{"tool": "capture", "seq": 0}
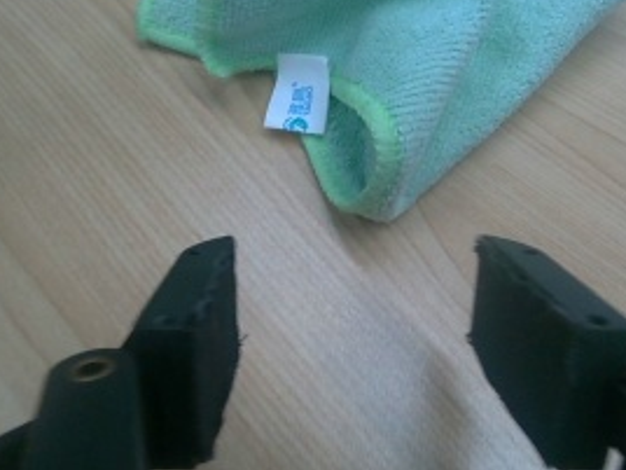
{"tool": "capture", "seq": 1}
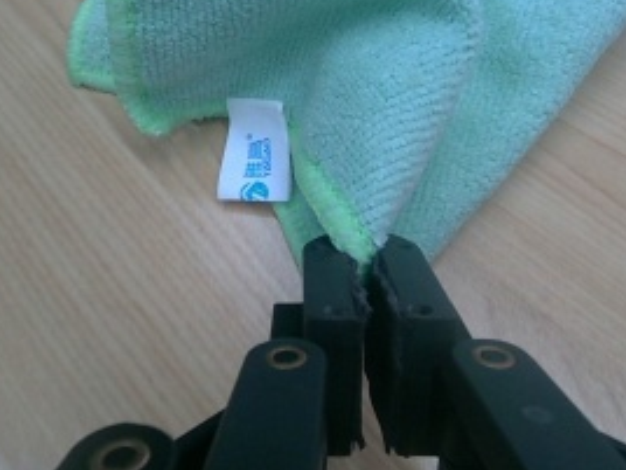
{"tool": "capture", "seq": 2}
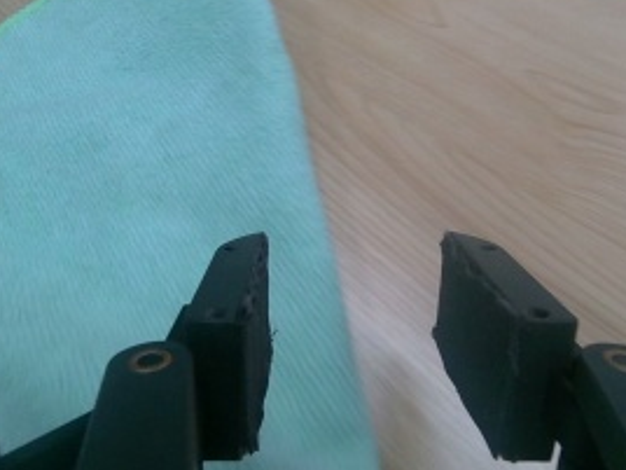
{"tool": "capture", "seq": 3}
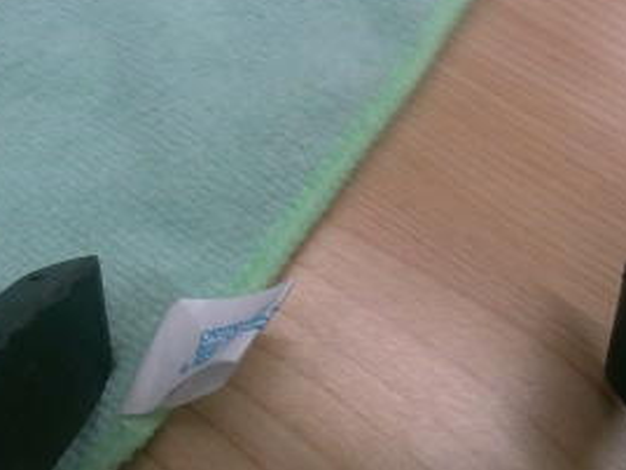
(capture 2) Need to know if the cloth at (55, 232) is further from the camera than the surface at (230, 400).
yes
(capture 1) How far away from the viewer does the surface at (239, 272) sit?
~13.2 centimeters
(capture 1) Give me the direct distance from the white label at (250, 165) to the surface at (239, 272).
~2.8 centimeters
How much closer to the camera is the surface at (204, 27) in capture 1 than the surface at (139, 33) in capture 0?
9.5 centimeters
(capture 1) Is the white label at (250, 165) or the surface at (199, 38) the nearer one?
the surface at (199, 38)
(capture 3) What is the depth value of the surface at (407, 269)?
~10.7 centimeters
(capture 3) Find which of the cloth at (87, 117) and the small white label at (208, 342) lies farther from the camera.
the cloth
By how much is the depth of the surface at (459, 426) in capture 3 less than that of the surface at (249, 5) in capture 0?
5.7 centimeters
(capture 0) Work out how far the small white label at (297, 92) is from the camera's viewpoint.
~17.2 centimeters
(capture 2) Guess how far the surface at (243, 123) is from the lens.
~18.9 centimeters
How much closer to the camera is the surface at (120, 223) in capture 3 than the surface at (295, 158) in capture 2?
7.0 centimeters
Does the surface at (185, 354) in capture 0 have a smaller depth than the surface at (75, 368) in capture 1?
yes
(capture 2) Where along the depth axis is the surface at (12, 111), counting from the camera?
~19.8 centimeters
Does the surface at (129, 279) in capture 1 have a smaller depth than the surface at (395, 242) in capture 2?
yes
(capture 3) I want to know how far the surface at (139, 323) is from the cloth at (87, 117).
~5.3 centimeters
